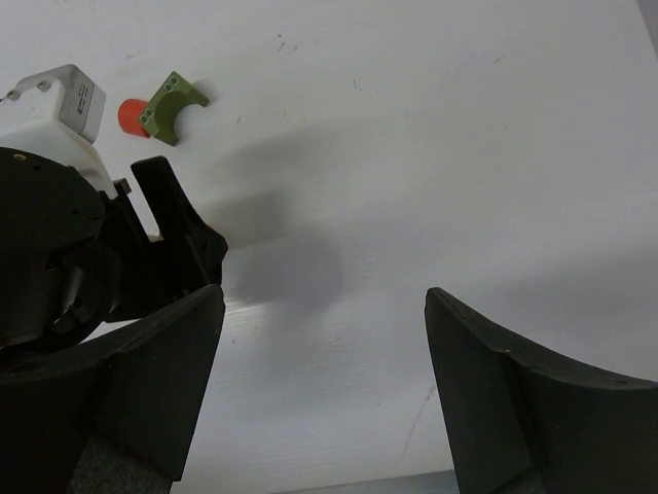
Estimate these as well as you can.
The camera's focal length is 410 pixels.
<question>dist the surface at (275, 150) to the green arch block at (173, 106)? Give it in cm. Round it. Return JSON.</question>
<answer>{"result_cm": 11}</answer>
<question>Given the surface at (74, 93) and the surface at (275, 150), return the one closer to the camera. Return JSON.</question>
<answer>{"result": "surface at (74, 93)"}</answer>
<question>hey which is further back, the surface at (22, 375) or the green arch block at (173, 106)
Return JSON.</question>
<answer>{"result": "green arch block at (173, 106)"}</answer>
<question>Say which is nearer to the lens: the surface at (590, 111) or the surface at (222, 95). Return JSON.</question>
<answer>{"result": "surface at (590, 111)"}</answer>
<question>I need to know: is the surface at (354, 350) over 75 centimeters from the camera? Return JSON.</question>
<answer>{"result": false}</answer>
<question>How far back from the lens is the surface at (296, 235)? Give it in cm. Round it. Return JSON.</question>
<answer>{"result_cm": 37}</answer>
